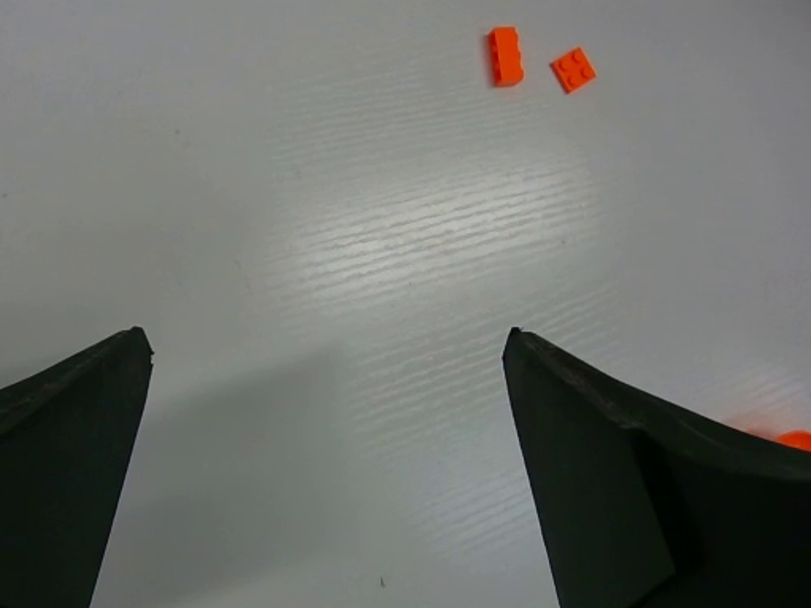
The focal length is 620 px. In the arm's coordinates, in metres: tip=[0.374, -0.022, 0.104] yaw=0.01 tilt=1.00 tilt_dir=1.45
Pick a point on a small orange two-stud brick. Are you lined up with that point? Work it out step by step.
Small orange two-stud brick: pixel (502, 40)
Spot straight below the gripper: (285, 348)
Offset right in the picture: about 0.092 m
Offset up in the picture: about 0.130 m
Picture right, in the arm's axes = (cos(yaw), sin(yaw)) = (cos(0.01), sin(0.01)) = (1.000, 0.010)
Picture up, in the arm's axes = (-sin(yaw), cos(yaw)) = (-0.010, 1.000)
Move = offset right * picture right + offset up * picture up = 0.092 * (1.000, 0.010) + 0.130 * (-0.010, 1.000) = (0.091, 0.131) m
Goal = tip + move = (0.374, -0.022) + (0.091, 0.131) = (0.465, 0.109) m
Length of the move = sqrt(0.091^2 + 0.131^2) = 0.160 m
Lined up (within 0.02 m)? 0.160 >= 0.02, so no
